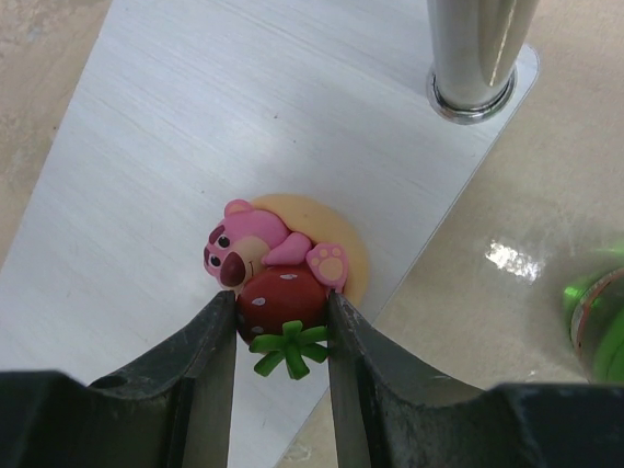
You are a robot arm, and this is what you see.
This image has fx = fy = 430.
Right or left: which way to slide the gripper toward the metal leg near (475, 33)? right
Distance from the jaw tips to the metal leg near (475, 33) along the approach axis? 3 cm
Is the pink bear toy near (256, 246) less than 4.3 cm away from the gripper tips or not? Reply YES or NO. YES
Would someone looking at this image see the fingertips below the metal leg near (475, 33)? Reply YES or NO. YES
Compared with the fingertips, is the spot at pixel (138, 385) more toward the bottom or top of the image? bottom
